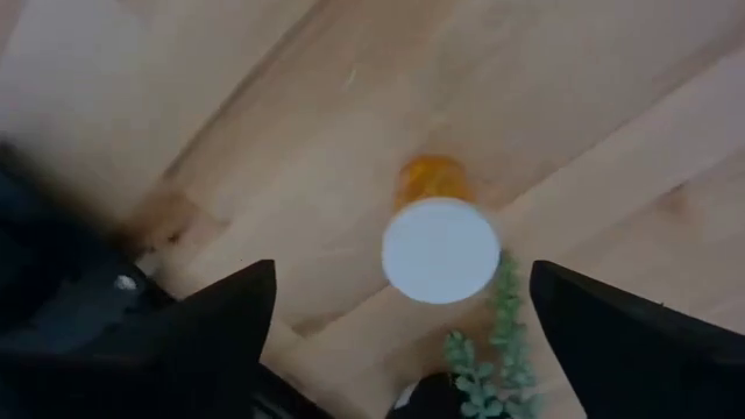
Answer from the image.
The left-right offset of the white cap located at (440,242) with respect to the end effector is 15mm right.
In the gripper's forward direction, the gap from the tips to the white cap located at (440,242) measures 38mm.
